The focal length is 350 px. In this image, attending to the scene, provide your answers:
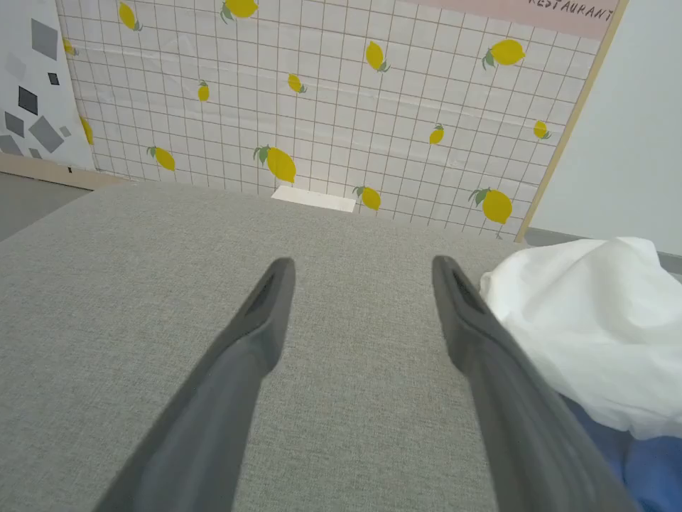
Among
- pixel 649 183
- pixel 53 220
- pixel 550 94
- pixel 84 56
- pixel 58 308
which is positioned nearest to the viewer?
pixel 58 308

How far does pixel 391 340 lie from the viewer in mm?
270

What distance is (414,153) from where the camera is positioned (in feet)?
2.879

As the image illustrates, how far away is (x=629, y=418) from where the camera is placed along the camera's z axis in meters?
0.186

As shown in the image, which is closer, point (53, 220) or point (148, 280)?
point (148, 280)

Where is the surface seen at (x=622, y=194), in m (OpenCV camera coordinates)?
(0.874, -0.191, 1.034)

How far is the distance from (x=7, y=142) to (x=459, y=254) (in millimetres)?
1393

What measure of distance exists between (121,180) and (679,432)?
4.095 feet

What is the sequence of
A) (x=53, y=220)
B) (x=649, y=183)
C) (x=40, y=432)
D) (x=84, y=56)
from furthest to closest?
(x=649, y=183) → (x=84, y=56) → (x=53, y=220) → (x=40, y=432)

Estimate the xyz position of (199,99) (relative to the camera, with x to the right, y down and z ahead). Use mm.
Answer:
(-365, -404, 884)

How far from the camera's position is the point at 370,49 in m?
0.764

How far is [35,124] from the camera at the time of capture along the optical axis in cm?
99.6

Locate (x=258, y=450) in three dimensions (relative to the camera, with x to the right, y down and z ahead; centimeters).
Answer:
(-4.6, 10.8, 19.7)

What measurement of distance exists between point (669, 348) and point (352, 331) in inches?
7.71

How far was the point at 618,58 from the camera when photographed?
0.840m

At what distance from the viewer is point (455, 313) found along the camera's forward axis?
0.333 ft

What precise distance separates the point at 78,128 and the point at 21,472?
3.636 ft

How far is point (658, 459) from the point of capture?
0.186 metres

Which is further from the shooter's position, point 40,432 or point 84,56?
point 84,56

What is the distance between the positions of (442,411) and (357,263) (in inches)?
6.40

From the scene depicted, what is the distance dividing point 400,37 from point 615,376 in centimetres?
78.0

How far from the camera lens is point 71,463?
183 millimetres

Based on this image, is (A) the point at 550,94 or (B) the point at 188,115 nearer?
(A) the point at 550,94
